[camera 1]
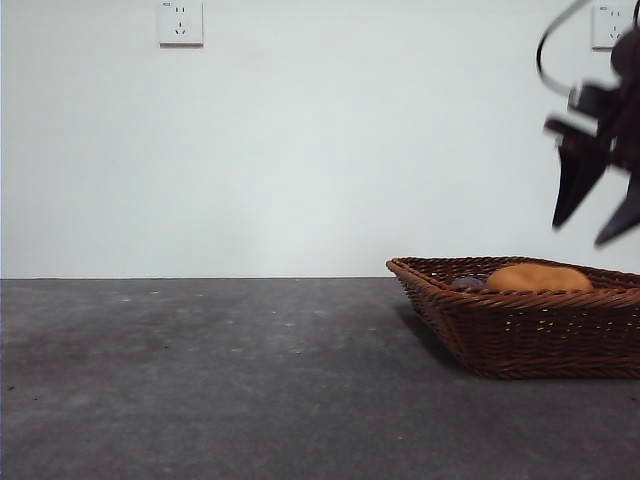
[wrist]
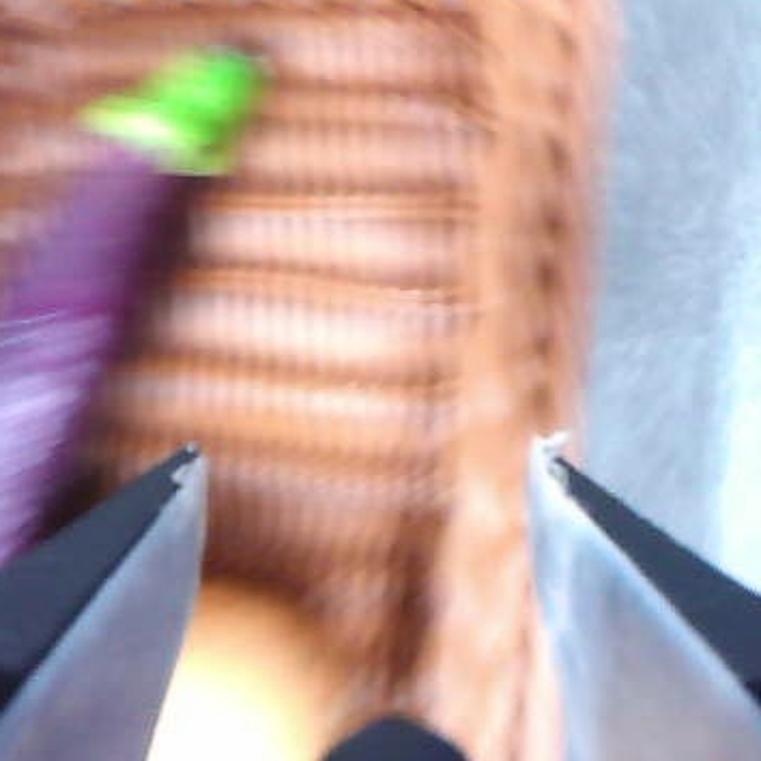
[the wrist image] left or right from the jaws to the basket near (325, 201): left
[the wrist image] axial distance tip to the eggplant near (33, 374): 0.074 m
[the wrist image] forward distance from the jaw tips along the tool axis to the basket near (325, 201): 0.114 m
